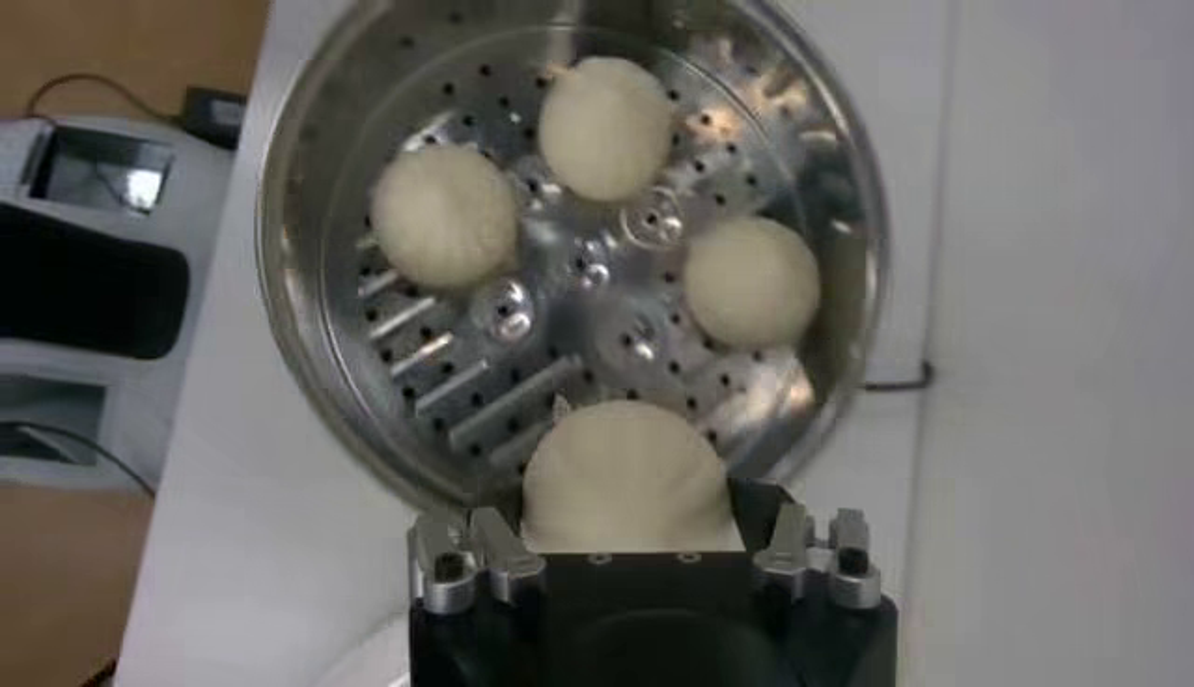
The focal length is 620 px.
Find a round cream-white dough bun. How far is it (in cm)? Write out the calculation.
Location: (607, 109)
Endpoints: (605, 58), (605, 200)
Span in pixels = 200 − 58 = 142 px
Actual span ≈ 7.3 cm
Depth = focal length × actual span ÷ span in pixels = 620 × 7.3 ÷ 142 = 31.9 cm
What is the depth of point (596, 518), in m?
0.218
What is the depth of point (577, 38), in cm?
35.2
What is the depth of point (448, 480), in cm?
30.7
